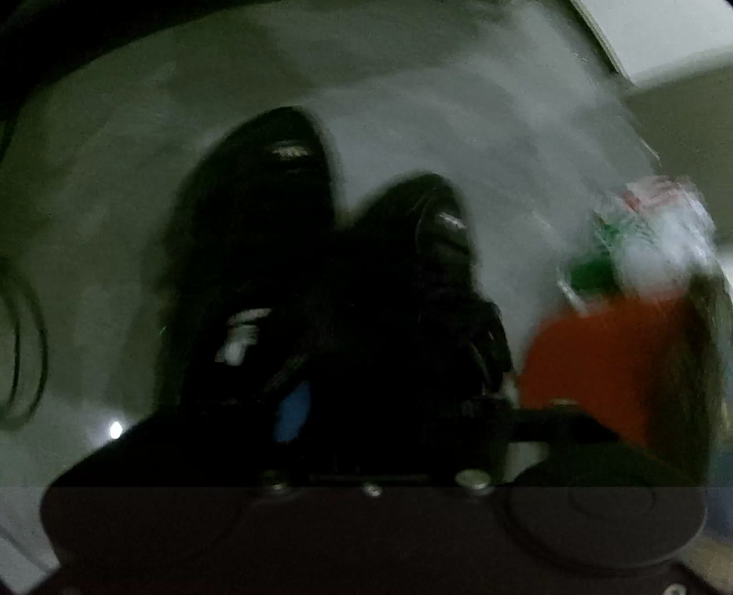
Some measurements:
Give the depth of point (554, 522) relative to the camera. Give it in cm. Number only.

4.1

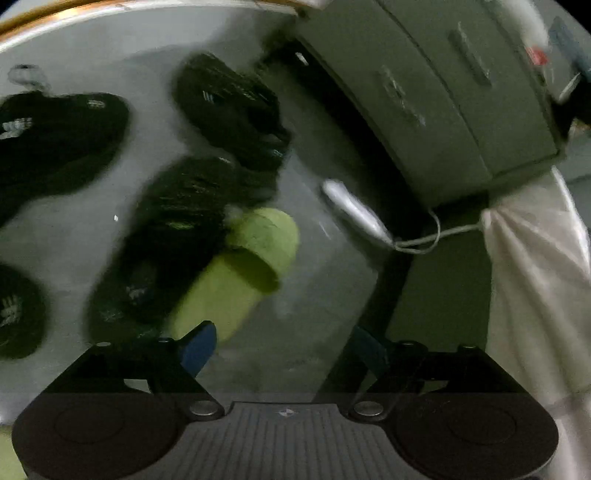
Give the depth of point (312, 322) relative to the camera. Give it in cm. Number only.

47.8

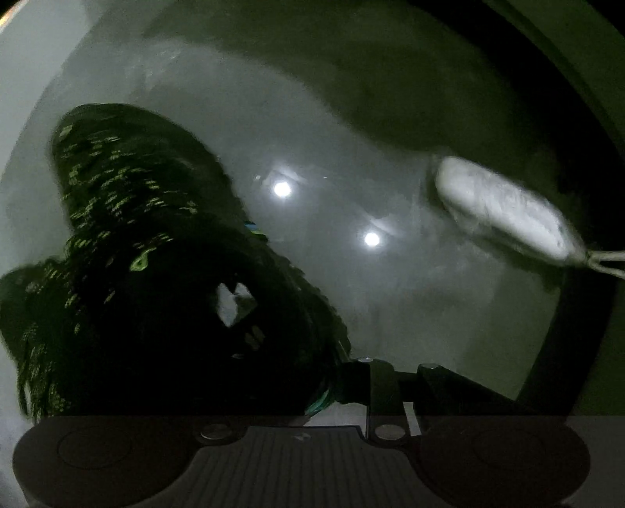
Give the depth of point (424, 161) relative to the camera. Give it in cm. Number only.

20.8

